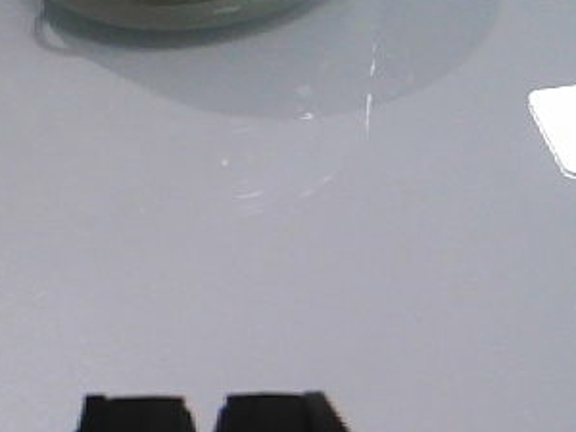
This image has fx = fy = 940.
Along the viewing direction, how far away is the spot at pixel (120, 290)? Somewhere near 17.1 in.
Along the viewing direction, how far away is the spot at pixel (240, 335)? Somewhere near 16.1 in.
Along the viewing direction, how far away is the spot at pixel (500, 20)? Somewhere near 23.2 in.
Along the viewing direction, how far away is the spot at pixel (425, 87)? Somewhere near 21.3 in.
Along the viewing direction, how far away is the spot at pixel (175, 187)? Somewhere near 19.0 in.
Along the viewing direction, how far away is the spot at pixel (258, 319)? Somewhere near 16.3 in.
